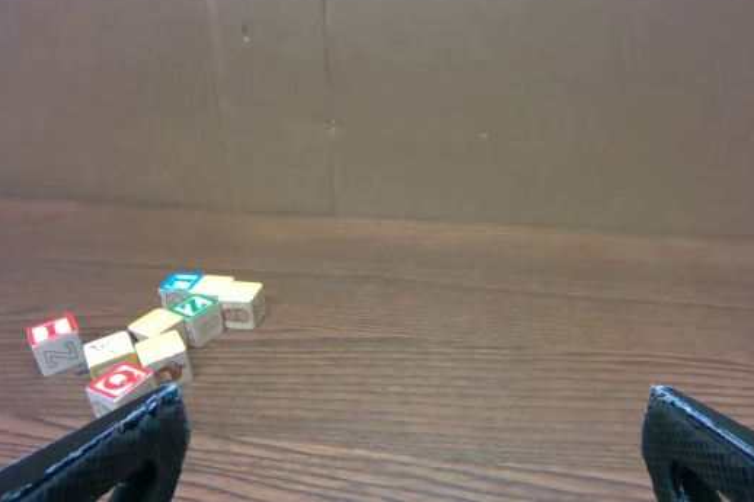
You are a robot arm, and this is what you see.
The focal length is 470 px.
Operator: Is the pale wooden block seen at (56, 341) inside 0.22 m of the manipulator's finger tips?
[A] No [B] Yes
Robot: A
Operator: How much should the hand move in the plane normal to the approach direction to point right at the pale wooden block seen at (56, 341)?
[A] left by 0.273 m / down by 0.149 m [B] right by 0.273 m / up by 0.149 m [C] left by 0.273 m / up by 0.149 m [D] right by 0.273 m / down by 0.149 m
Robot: A
